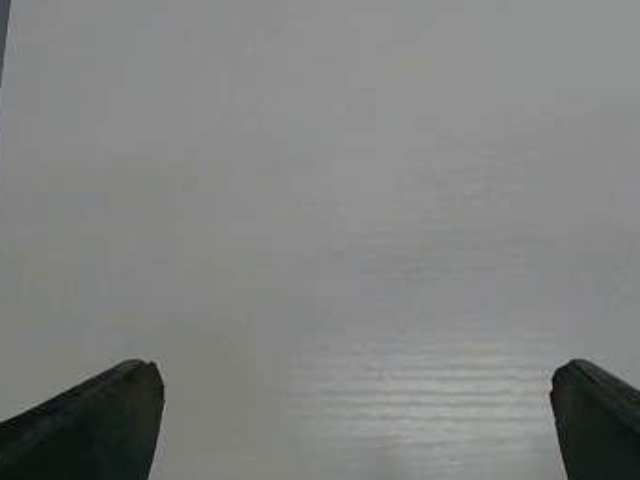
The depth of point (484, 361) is 26cm.
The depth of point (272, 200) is 30cm.
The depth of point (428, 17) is 30cm.
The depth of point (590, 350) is 25cm.
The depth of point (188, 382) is 28cm.
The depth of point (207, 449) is 27cm.
